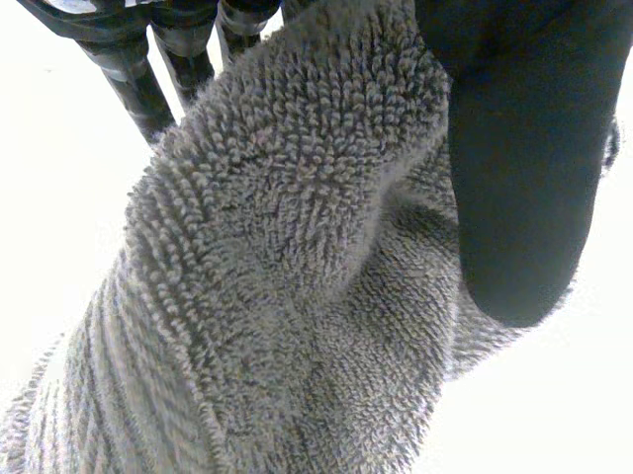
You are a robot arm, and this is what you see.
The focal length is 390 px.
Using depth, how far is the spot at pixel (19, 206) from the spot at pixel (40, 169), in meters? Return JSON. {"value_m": 0.107}
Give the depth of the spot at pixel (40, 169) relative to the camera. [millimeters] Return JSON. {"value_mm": 543}
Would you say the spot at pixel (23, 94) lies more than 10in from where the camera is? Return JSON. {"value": true}
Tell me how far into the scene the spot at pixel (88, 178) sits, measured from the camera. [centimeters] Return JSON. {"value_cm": 51.2}
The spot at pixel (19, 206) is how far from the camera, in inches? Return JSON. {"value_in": 18.2}
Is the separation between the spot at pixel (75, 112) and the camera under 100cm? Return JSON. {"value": true}
